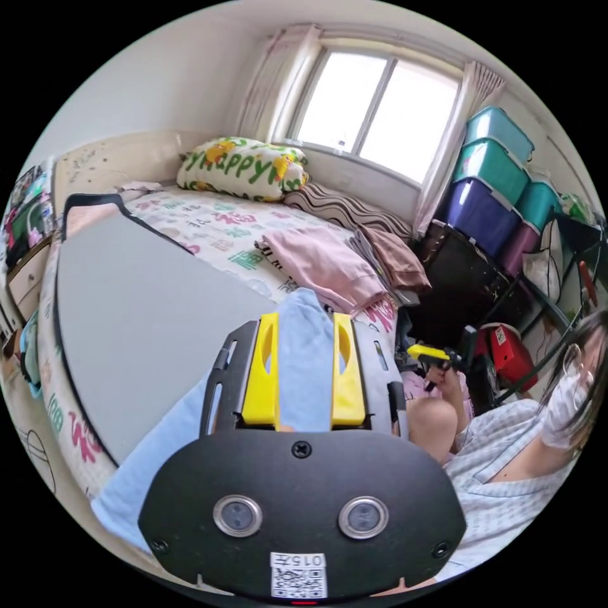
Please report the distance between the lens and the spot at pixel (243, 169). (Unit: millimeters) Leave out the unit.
1079
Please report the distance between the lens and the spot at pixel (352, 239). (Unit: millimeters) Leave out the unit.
838
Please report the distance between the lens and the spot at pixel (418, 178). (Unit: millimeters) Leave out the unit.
1218
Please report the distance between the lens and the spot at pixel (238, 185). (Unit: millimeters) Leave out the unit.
1173
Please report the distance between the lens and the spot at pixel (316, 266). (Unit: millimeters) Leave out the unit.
561
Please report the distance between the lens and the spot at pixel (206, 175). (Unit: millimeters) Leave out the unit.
1120
